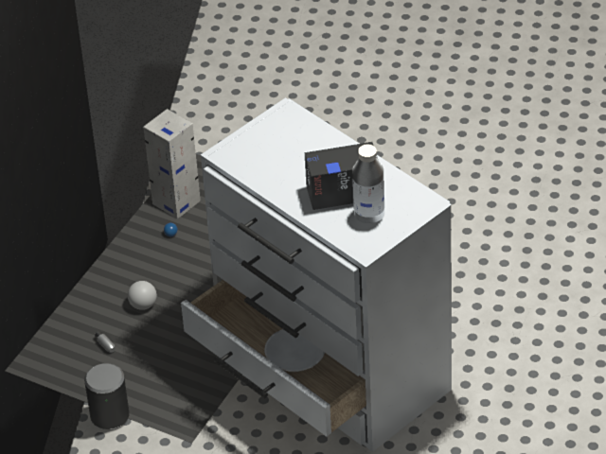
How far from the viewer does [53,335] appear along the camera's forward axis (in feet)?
15.570

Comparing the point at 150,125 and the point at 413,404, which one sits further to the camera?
the point at 150,125

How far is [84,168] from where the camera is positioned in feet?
19.509

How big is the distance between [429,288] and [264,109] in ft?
3.193

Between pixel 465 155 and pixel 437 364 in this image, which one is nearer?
pixel 437 364

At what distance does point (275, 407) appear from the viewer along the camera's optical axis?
4587 millimetres

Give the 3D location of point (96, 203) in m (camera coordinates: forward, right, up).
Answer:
(6.097, -0.518, 0.058)

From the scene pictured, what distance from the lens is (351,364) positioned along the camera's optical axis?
4.355 m

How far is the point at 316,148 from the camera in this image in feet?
14.385

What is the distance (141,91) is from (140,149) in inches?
9.44

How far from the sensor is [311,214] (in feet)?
13.980

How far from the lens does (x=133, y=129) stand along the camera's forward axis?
6563 millimetres

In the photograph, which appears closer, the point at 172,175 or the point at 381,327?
the point at 381,327

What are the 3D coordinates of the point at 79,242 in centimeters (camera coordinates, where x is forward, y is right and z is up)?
(594.7, -54.6, -3.8)

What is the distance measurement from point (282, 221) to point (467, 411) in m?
0.571

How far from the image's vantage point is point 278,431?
14.905 feet

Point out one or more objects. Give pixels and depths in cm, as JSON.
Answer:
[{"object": "ball", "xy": [142, 295], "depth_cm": 474.5}, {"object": "bowl", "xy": [292, 352], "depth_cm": 453.1}]

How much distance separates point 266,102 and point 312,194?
1.002 metres
